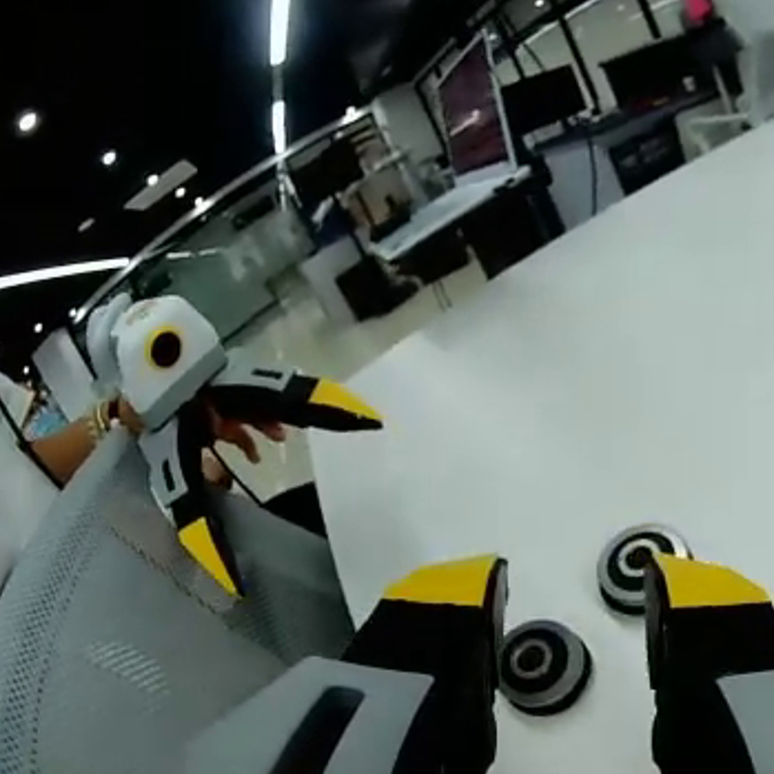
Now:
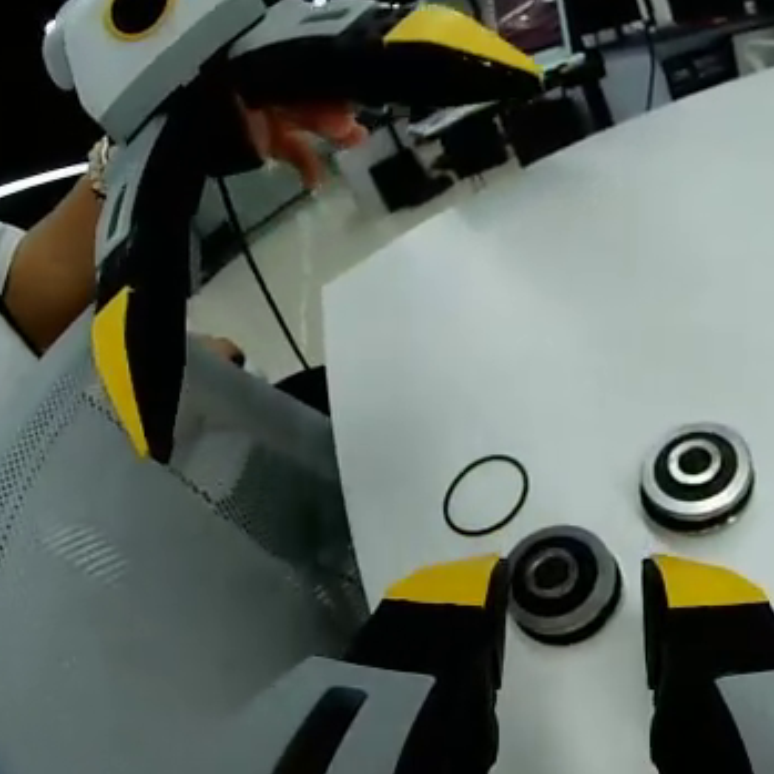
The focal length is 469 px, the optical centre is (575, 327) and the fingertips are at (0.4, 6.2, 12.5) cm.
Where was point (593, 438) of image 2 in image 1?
[559, 541]
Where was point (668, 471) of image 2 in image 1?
[618, 568]
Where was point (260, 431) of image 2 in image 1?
[255, 549]
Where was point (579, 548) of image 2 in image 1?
[552, 637]
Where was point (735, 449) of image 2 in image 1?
[674, 546]
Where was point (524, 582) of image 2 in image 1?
[509, 665]
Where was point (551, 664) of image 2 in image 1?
[534, 730]
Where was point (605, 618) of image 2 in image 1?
[578, 692]
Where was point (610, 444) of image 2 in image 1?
[574, 540]
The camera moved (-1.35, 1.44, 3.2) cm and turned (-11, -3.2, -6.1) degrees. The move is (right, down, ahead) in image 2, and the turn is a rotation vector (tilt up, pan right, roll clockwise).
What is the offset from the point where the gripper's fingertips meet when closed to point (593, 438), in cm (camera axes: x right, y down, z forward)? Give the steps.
Same point in image 1: (559, 541)
Lens distortion: too large to triangulate
Estimated depth ≈ 21.1 cm
Right of the camera = (x - centre x) · depth / focal length = (593 - 575) · 21.1 / 469 = 0.8 cm
Down from the camera = (y - centre y) · depth / focal length = (438 - 327) · 21.1 / 469 = 5.0 cm
From the fingertips = (right, down, depth) - fingertips = (0.8, 5.0, 21.1) - (0.4, 6.2, 12.5) = (0.4, -1.2, 8.6) cm
Between the fingers? no
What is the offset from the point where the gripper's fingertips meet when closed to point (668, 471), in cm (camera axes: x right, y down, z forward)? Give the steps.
Same point in image 1: (618, 568)
Lens distortion: large, but it has little effect on this depth
Without the rotation = (618, 568) rotated by (11, 3.2, 6.1) degrees = (621, 468)
Parallax in x = 621 - 668 = -47 px
Pixels from centre = 621 - 575 = 46 px
Depth = (focal length · move right - pixels from centre · move ahead) / parallax = (469 · (-1.35) - 46 · 3.2) / (-47) = (-633.15 - 147.2) / (-47) = -780.35 / (-47) = 16.6 cm
Right of the camera ≈ 3.4 cm
Down from the camera ≈ 5.3 cm
From the fingertips = (right, down, depth) - fingertips = (3.4, 5.3, 16.6) - (0.4, 6.2, 12.5) = (3.0, -0.9, 4.1) cm
Between the fingers? no
